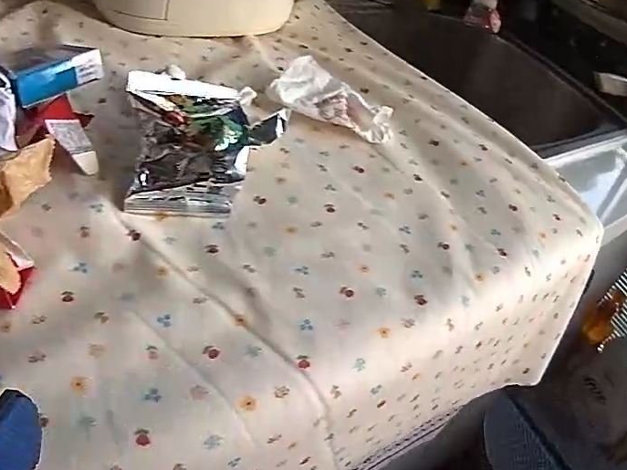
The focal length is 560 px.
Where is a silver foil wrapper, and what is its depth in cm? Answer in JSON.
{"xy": [193, 151], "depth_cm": 32.9}
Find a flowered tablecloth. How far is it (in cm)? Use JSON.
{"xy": [170, 347], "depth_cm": 26.5}
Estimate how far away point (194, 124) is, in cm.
33.0
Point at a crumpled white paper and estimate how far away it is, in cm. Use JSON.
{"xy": [329, 100], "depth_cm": 43.6}
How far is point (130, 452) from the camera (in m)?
0.226
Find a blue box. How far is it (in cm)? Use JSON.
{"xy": [57, 75], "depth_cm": 34.6}
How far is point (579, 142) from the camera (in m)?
0.526
